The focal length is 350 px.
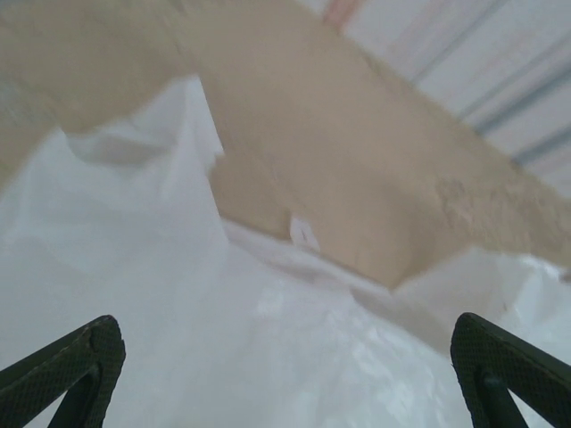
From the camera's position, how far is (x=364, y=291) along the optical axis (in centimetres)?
32.1

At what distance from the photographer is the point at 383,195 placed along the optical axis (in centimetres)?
38.0

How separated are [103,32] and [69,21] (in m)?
0.026

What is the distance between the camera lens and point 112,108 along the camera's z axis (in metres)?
0.284

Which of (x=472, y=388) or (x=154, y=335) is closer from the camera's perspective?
(x=472, y=388)

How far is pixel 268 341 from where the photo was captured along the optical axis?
0.265 meters

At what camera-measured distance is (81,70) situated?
28.4 centimetres

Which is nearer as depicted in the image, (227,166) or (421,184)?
(227,166)

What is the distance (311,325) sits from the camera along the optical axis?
0.924ft

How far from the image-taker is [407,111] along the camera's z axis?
18.01 inches

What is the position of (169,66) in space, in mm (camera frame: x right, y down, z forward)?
(-106, -136, 323)

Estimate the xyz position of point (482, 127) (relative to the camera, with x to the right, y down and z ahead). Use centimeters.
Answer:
(29.3, -12.3, 50.5)

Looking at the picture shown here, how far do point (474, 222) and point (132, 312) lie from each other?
397mm

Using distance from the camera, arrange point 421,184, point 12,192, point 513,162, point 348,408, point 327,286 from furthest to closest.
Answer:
point 513,162 > point 421,184 > point 327,286 > point 348,408 > point 12,192

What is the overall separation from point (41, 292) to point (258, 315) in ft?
0.480

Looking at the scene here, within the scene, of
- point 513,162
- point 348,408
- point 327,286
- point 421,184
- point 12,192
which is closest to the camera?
point 12,192

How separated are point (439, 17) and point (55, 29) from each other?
1.324 ft

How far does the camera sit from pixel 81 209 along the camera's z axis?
0.803 ft

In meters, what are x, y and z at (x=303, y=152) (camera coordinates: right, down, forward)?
(0.022, -0.061, 0.354)

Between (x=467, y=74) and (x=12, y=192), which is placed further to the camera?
(x=467, y=74)

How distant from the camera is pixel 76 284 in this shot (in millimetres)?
226

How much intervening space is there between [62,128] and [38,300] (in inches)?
5.02

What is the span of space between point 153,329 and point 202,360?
0.134ft
